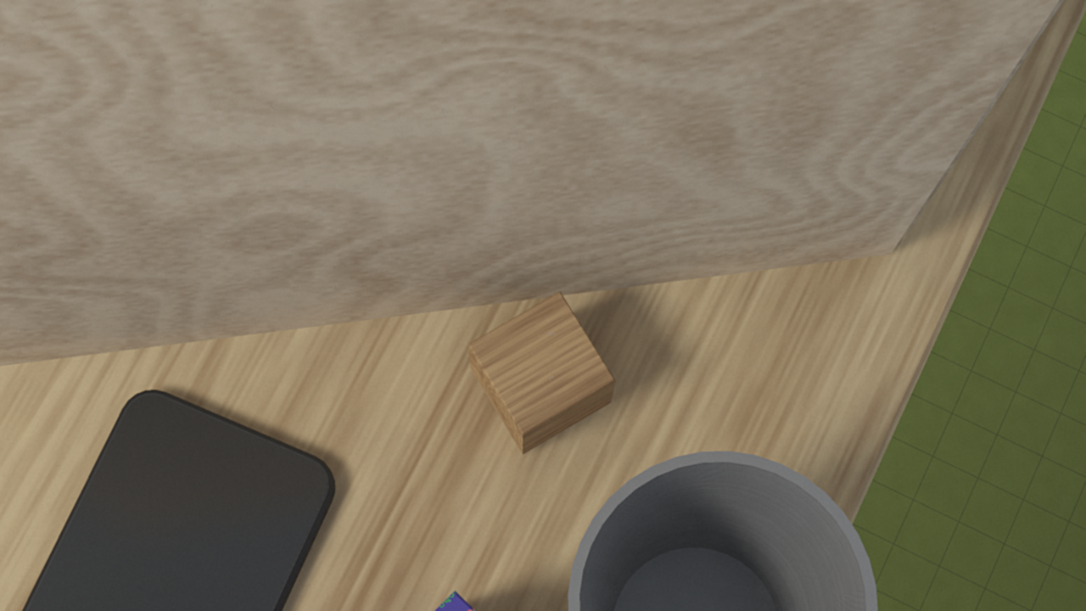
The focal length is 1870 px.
1. Which has the larger distance to the camera, the spot at pixel x=1019, y=239 or the block at x=541, y=372? Tell me briefly.
The spot at pixel x=1019, y=239, I'd say.
2. Which is farther from the spot the photo was taken from, the spot at pixel x=41, y=143 or the spot at pixel x=125, y=353? Answer in a sentence.
The spot at pixel x=125, y=353 lies farther out.
3. Straight-line distance, the spot at pixel x=41, y=143 to the block at x=541, y=372 (meters)? Answer in a sentence.
I'd say 0.189 m.
4. Find the distance between the spot at pixel x=77, y=510 and the camera. Report lengths in meters. Tell me briefly.
0.569 m, roughly.
